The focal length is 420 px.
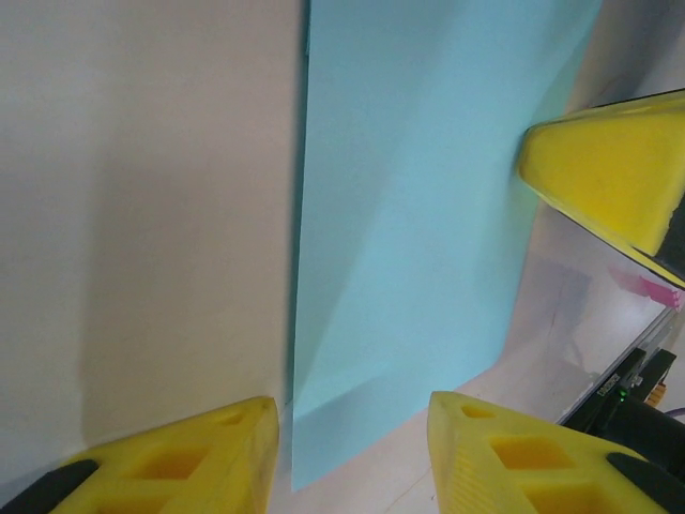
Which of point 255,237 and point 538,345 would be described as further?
point 538,345

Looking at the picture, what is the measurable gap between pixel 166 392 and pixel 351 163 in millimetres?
52

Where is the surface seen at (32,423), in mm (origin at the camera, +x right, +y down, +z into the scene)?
(-44, 24, 59)

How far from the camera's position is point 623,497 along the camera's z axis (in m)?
0.054

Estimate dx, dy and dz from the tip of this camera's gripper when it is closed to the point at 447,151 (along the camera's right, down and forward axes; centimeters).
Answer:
(2.3, -5.9, 0.4)

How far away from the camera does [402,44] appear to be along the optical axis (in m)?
0.077

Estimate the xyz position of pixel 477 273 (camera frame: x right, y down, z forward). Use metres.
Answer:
(0.042, 0.005, 0.131)

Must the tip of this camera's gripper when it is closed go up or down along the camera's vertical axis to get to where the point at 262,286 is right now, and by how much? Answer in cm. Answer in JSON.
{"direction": "up", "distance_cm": 2.9}

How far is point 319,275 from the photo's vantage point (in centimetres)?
8.5

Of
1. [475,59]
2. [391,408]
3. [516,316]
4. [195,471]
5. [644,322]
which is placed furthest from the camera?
[644,322]

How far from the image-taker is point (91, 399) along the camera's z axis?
0.208 feet

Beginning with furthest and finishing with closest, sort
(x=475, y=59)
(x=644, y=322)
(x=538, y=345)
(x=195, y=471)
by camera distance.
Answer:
(x=644, y=322), (x=538, y=345), (x=475, y=59), (x=195, y=471)

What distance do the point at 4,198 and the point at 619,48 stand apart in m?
0.170

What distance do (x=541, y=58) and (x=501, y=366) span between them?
0.402 ft

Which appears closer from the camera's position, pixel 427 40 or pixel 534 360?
pixel 427 40

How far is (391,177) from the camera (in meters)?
0.088

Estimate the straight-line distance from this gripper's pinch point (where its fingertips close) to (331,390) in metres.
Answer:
0.011

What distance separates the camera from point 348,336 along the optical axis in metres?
0.099

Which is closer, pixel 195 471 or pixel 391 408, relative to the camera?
pixel 195 471

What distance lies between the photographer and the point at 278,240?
75 millimetres

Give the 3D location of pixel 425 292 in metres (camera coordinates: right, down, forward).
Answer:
(0.022, 0.010, 0.115)

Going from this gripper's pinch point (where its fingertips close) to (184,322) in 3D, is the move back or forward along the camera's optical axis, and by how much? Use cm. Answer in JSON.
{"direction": "back", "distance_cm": 2.4}

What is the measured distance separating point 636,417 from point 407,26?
41.5cm

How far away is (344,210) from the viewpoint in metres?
0.083

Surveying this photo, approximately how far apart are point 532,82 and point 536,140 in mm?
15

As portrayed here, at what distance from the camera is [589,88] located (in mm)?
134

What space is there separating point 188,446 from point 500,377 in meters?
0.149
